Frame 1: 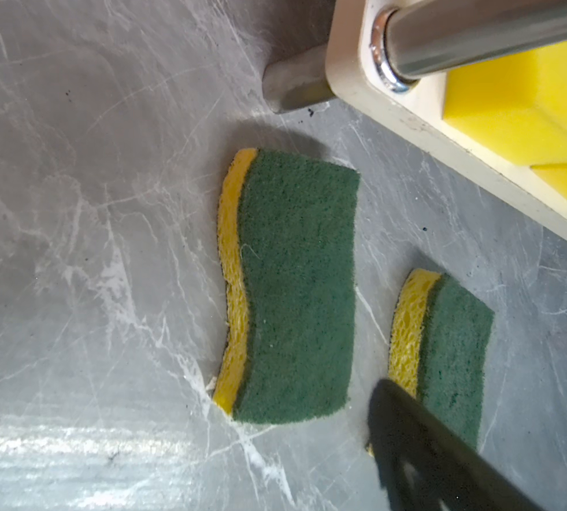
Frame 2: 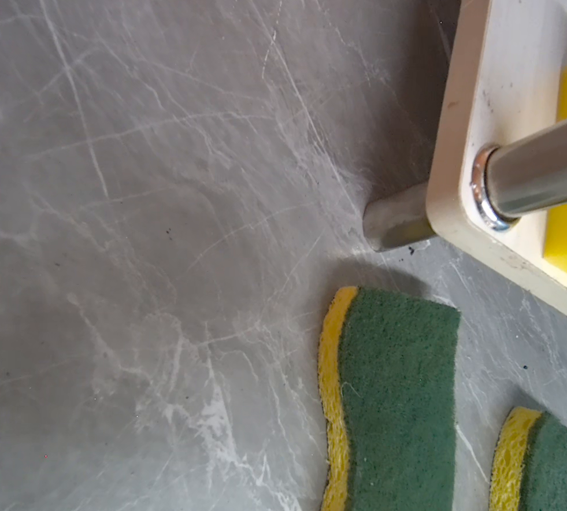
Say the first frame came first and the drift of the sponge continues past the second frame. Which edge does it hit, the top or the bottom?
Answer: The bottom.
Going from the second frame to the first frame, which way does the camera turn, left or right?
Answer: Right.
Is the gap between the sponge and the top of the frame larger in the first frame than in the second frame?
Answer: No.
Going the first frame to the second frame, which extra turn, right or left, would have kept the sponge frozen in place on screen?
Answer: Right.
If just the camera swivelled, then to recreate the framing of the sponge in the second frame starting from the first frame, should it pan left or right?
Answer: Left.
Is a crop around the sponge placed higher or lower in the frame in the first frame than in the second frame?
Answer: Higher.
